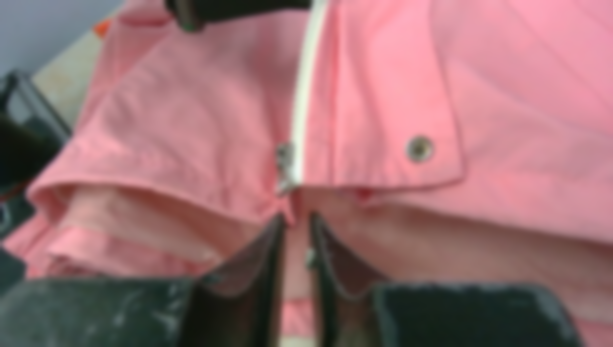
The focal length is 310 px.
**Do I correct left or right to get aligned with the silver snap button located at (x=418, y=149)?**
I'd say right.

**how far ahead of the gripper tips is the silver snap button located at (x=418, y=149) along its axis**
Close to 0.4 in.

